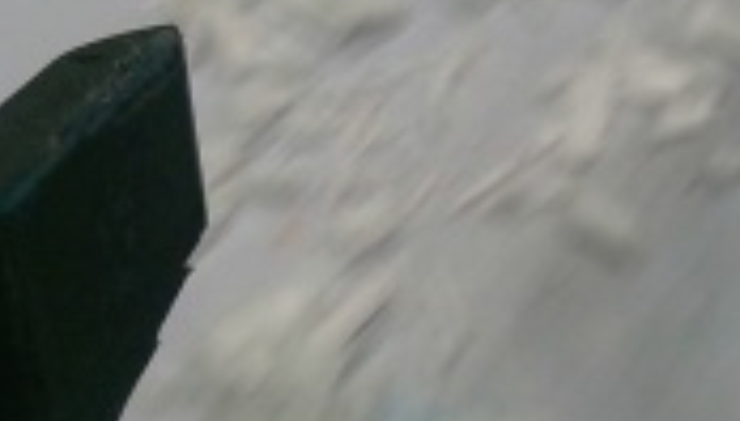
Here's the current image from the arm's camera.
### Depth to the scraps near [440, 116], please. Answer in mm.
260mm

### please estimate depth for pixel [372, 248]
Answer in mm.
233mm

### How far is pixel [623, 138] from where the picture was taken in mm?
246mm

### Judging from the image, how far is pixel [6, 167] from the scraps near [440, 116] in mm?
190mm

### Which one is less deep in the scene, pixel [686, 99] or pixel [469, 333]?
pixel [469, 333]

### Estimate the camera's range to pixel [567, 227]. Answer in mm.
229mm

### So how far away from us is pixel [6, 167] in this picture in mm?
78mm

